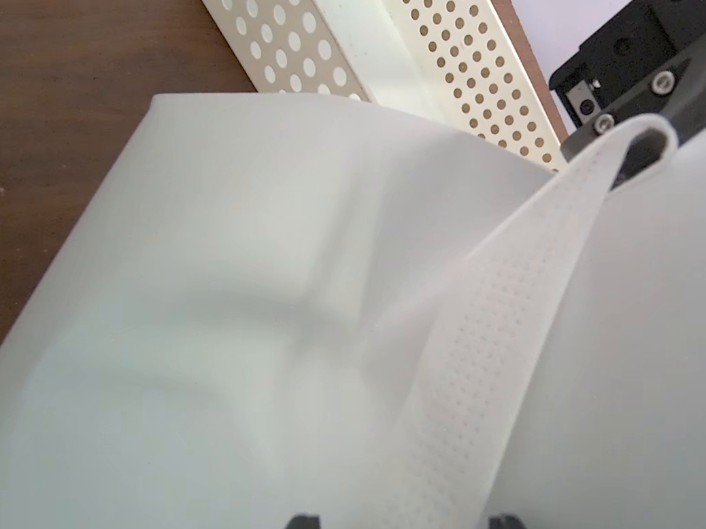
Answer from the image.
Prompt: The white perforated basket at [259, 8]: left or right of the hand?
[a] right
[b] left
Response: b

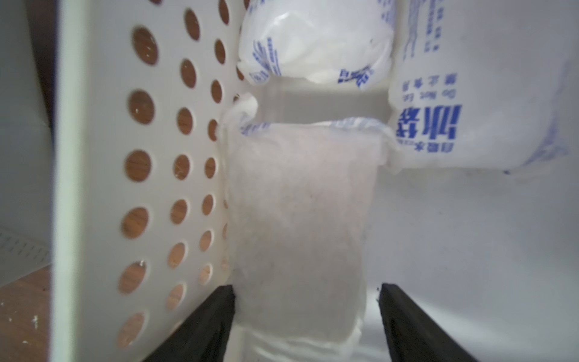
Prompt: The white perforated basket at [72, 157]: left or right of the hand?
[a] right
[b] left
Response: b

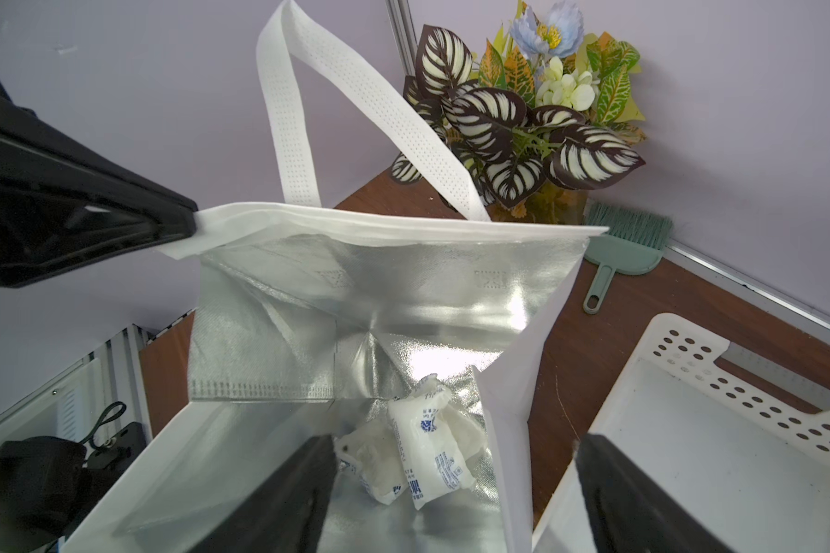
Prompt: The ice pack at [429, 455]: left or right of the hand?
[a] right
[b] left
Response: b

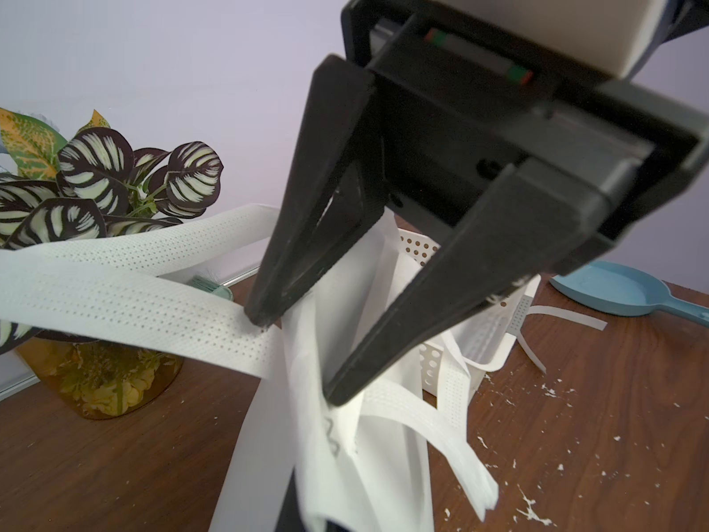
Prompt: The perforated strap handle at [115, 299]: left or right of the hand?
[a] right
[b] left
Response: b

